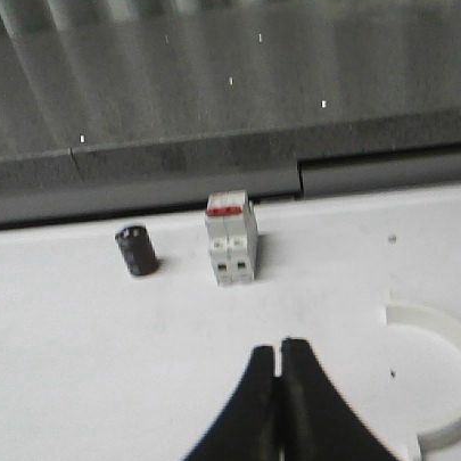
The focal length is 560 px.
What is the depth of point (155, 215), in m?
0.637
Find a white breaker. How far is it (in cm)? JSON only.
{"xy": [229, 212], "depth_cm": 48.7}
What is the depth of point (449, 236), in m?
0.527
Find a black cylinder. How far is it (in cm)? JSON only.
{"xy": [133, 239], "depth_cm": 51.9}
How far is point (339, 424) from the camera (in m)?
0.081
